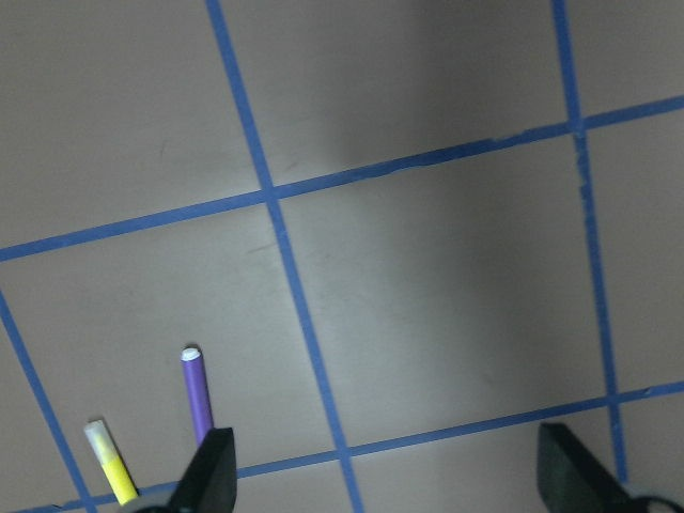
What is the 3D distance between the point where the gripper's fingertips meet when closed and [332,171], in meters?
0.256

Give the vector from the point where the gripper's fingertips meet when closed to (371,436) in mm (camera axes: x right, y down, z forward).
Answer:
(11, 101, 282)

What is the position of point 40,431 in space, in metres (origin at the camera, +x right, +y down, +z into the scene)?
(-0.271, 0.154, 0.439)

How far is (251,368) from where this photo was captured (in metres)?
0.424

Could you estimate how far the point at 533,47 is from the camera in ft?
1.183

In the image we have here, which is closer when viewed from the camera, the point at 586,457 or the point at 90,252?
the point at 586,457

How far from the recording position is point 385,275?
40.4 centimetres

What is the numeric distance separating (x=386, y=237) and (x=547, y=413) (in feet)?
0.708

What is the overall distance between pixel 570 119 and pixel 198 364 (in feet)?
1.159

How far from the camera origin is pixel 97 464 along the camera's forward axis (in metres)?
0.448

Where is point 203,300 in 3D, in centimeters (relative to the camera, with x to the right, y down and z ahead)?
(-11.7, 3.5, 40.9)

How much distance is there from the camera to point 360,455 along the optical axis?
1.469ft

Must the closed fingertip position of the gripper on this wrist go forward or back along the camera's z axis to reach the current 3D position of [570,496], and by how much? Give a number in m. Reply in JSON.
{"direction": "back", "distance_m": 0.036}

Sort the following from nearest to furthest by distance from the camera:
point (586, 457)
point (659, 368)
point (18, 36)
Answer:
point (586, 457) → point (18, 36) → point (659, 368)

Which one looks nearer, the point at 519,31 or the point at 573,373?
the point at 519,31

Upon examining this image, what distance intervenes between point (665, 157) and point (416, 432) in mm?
302

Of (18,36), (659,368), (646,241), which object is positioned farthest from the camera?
(659,368)

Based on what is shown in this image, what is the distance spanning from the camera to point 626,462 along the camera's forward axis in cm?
45.1

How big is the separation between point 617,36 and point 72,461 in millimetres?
570

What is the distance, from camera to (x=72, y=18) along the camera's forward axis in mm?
354

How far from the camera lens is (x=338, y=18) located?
35.6cm

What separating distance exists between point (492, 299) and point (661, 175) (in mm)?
160

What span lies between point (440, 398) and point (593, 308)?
0.148m

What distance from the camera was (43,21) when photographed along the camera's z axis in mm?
354

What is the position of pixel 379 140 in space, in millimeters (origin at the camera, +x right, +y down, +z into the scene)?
(27, -90, 377)

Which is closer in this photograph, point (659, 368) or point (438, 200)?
point (438, 200)

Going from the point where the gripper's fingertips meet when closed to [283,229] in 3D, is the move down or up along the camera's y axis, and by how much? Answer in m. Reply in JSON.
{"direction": "up", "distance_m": 0.081}
